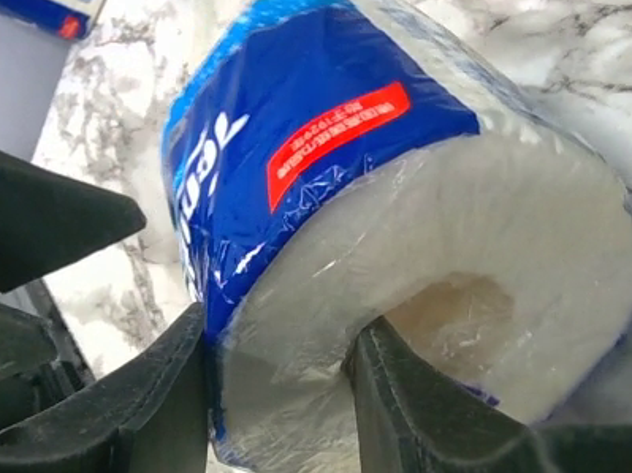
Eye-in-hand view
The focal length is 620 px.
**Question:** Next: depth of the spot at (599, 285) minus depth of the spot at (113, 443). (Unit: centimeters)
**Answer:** 7.1 centimeters

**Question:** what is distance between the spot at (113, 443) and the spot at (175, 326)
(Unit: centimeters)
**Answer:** 5.6 centimeters

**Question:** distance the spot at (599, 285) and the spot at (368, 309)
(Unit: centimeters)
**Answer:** 5.8 centimeters

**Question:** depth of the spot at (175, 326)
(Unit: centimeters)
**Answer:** 12.5 centimeters

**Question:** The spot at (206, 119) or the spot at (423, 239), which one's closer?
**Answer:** the spot at (423, 239)

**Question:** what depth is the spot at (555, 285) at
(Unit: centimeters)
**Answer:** 13.6 centimeters

